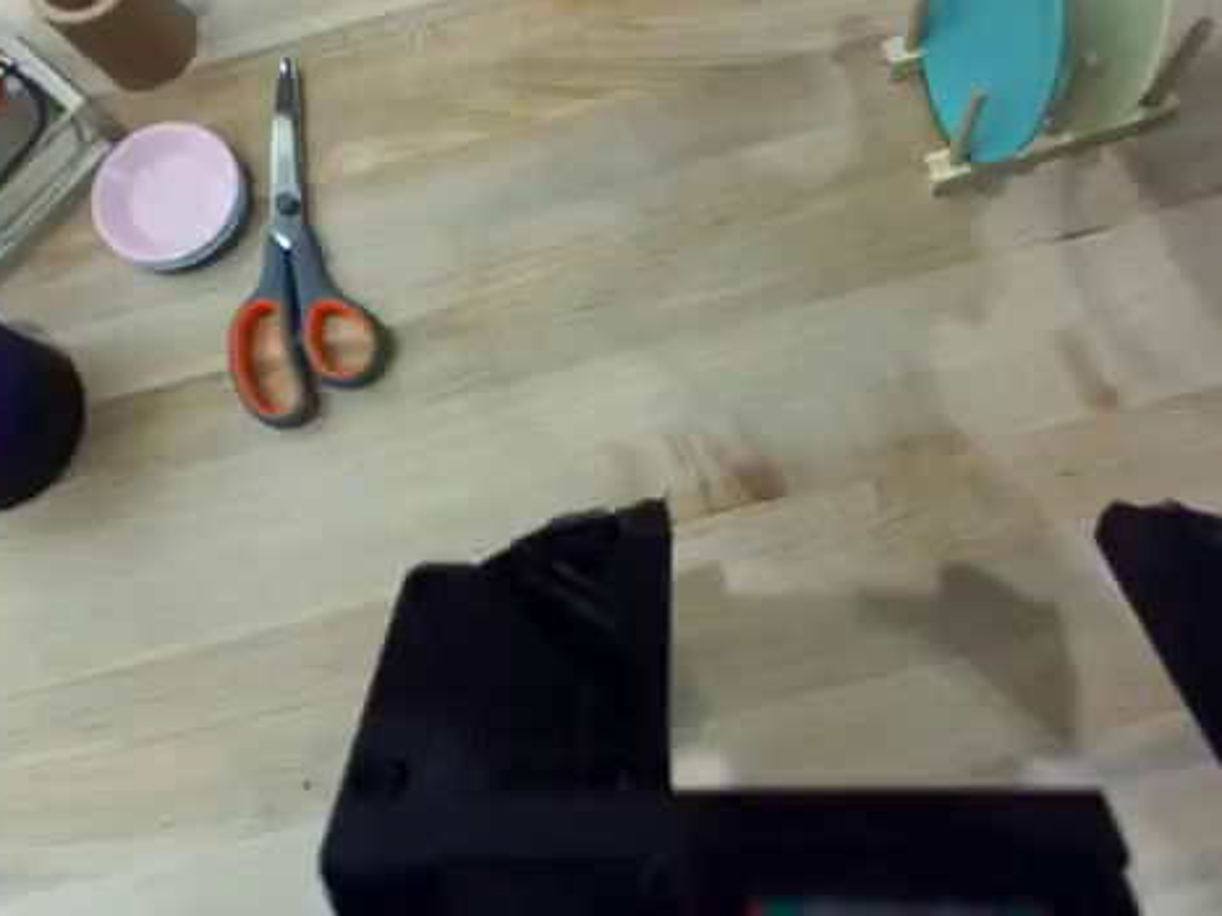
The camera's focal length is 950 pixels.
In this image, is the pink dish narrower than 0.05 m? Nope
